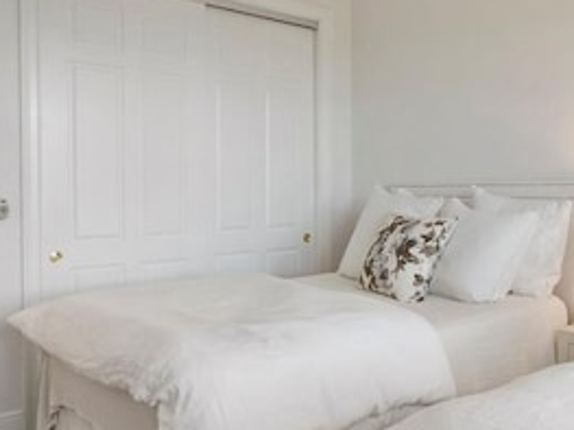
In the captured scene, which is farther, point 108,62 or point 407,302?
point 108,62

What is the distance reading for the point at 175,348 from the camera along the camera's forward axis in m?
1.75

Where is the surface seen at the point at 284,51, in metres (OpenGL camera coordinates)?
(0.01, 1.03, -3.81)

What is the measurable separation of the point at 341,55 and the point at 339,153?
2.17 ft

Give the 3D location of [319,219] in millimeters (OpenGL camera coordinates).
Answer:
(242, -26, -3993)

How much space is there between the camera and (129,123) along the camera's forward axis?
10.8 ft

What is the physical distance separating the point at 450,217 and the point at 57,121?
1920 millimetres

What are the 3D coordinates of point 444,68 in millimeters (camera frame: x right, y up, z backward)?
(926, 856, -3389)

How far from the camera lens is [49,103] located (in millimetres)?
3089

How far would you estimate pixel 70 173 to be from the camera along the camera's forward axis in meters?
3.17

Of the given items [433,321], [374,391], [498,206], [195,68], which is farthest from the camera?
[195,68]

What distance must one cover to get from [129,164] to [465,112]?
1812 mm

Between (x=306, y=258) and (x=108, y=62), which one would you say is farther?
(x=306, y=258)

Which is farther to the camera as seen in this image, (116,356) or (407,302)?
(407,302)

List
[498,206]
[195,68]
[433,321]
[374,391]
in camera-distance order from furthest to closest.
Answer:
1. [195,68]
2. [498,206]
3. [433,321]
4. [374,391]

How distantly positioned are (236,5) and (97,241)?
1533 mm

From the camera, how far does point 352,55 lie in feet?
13.3

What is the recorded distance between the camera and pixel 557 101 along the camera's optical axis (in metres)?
2.79

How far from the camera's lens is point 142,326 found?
1992mm

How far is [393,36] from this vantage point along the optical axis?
373 centimetres

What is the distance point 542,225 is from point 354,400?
1.38m

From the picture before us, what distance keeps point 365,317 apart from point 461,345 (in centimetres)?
44

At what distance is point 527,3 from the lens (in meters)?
2.92
